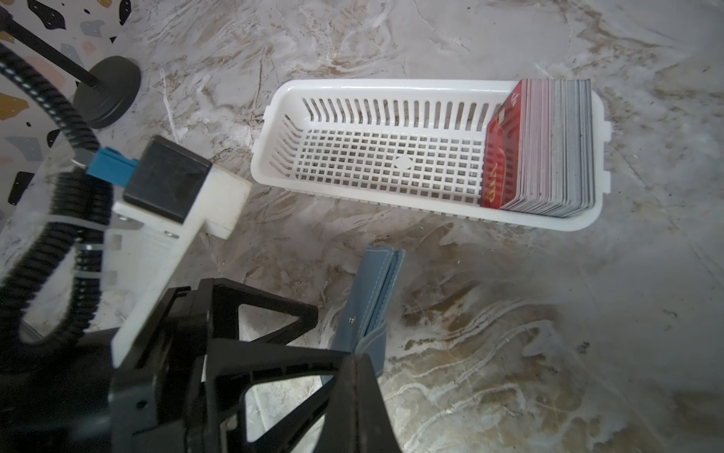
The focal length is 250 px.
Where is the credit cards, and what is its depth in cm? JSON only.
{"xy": [540, 149], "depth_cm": 16.3}
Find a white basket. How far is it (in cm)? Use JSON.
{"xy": [353, 90], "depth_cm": 23.7}
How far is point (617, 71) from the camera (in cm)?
21.9
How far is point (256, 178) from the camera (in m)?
0.234
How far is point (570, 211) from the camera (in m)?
0.158
